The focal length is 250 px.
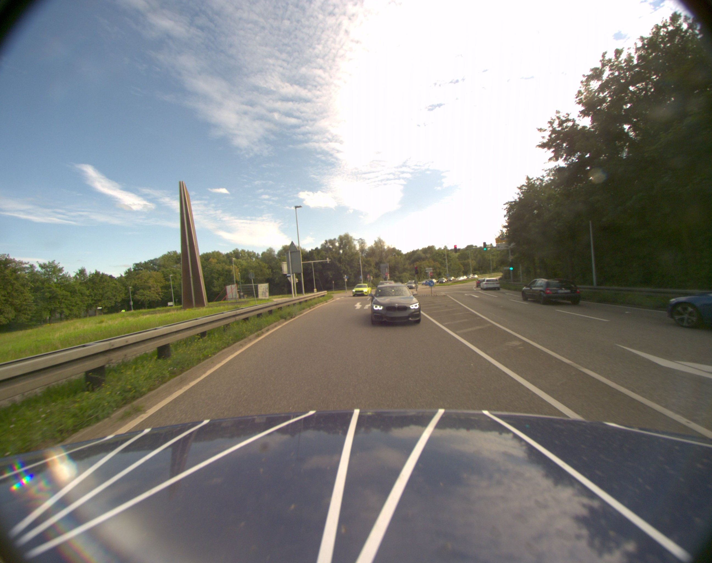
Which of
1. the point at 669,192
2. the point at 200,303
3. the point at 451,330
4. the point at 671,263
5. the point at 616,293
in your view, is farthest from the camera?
the point at 200,303

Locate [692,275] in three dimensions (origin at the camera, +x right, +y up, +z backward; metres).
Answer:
(17.13, 0.45, -12.78)

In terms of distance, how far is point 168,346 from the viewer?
459 centimetres

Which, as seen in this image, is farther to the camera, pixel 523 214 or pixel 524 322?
pixel 523 214

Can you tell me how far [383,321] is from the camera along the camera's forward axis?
10225mm

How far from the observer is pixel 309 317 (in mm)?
12751

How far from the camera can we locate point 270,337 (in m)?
8.10

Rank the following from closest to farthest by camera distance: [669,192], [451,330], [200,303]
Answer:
1. [451,330]
2. [669,192]
3. [200,303]

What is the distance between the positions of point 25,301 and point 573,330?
77.6 meters

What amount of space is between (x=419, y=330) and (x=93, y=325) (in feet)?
68.2

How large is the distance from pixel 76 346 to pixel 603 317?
59.1 feet

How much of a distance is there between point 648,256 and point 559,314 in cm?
1034

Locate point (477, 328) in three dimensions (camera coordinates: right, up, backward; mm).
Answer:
(3970, -1455, -8297)

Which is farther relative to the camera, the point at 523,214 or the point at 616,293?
the point at 523,214

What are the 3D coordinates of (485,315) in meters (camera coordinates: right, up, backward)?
(5.56, -1.37, -10.87)

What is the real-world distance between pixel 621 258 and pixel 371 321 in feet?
65.4

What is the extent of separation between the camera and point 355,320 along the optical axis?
1093 cm

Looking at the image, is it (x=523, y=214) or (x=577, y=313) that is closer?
(x=577, y=313)

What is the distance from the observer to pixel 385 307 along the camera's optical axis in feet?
30.8

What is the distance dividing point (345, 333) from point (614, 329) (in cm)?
804

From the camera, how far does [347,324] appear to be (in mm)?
9942

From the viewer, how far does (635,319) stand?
8.88 m

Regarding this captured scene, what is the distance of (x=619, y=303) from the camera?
12.1m
